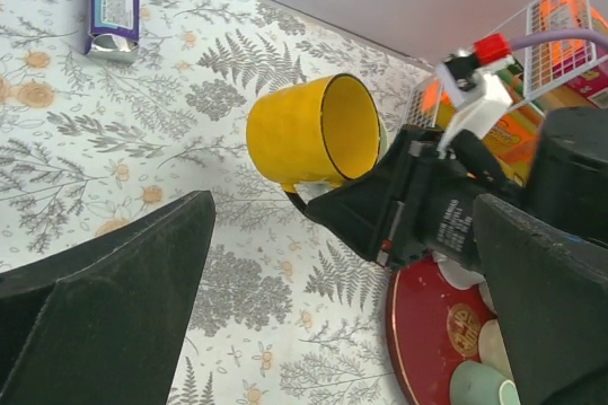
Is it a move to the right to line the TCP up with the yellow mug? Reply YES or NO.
NO

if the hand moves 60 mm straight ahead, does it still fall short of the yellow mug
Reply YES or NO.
YES

